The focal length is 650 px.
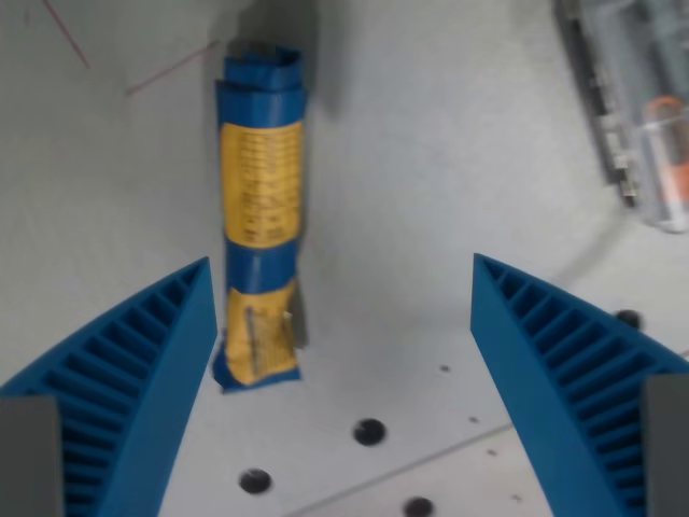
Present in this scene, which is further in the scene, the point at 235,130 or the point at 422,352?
the point at 422,352

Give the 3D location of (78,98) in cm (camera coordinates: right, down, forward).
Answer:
(-11.3, -7.0, 27.5)

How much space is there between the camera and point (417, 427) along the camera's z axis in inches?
13.83

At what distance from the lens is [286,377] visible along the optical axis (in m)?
0.310

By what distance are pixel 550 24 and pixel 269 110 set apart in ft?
0.396

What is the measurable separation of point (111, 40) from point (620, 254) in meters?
0.245

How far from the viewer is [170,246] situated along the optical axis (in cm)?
30.4

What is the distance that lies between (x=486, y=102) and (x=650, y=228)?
0.330 feet

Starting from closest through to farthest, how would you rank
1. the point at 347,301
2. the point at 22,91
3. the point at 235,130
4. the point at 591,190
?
the point at 235,130 → the point at 22,91 → the point at 591,190 → the point at 347,301

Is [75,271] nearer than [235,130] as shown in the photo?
No

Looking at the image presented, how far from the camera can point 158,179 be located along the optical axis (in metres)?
0.291

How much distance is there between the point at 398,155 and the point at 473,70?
4.7 cm

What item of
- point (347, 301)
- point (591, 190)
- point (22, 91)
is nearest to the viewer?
point (22, 91)

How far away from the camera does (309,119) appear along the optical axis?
281 millimetres

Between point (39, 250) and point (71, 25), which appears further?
point (39, 250)

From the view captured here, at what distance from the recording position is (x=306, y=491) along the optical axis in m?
0.368

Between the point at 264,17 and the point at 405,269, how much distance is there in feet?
0.420

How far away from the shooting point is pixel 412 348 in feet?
1.084

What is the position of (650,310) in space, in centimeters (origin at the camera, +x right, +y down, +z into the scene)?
(14.9, 2.3, 32.4)

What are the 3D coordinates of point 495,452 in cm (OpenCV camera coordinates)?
(8.1, 10.3, 35.9)

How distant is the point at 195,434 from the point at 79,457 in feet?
0.873

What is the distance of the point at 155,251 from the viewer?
0.305 meters

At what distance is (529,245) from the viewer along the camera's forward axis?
307 millimetres
